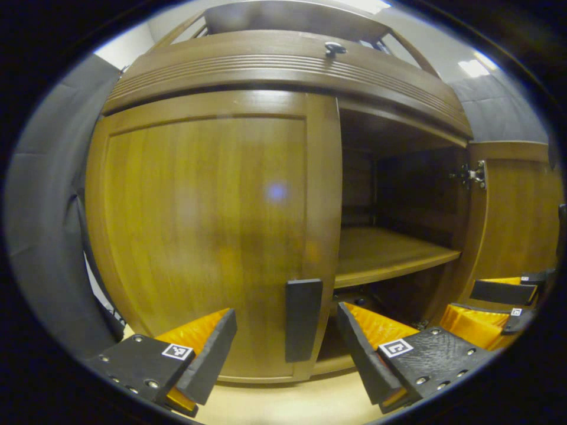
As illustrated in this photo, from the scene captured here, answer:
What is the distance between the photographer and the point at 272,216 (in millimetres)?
172

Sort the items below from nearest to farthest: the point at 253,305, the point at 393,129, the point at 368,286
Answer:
1. the point at 253,305
2. the point at 393,129
3. the point at 368,286

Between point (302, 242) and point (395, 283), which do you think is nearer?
point (302, 242)

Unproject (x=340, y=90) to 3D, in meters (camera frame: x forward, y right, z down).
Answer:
(0.169, 0.066, -0.161)

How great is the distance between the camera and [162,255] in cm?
15.6

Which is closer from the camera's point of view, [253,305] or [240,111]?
[240,111]

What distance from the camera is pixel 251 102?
15.0 centimetres

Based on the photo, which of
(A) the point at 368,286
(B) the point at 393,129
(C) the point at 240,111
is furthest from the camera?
(A) the point at 368,286

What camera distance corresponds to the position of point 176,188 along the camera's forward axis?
5.92 inches

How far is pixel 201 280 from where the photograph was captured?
169 millimetres

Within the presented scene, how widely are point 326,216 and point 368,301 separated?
54.9 cm

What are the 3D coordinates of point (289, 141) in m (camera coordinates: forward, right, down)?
(0.164, 0.005, -0.074)

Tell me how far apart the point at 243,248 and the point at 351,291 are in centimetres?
61.3

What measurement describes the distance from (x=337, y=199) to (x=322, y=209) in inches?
0.73

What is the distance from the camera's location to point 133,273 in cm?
15.1

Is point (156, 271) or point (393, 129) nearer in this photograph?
point (156, 271)

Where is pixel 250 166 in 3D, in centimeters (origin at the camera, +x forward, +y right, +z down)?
(16.1, -2.9, -4.6)

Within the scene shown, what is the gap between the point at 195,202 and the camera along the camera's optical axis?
0.16 meters

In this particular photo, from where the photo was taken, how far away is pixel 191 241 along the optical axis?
0.527 ft

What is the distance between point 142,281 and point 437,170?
21.32 inches

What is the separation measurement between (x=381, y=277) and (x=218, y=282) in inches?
7.77

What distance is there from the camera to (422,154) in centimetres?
33.9

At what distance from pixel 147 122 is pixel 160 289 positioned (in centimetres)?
20.2
